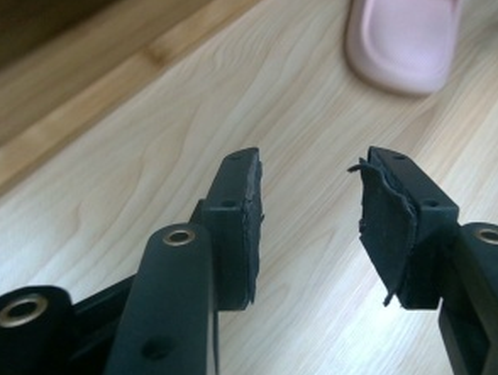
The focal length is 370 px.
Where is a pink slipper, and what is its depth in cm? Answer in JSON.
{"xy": [403, 22], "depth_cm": 29.9}
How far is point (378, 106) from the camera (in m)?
0.30
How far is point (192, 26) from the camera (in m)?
0.30
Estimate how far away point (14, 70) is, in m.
0.26
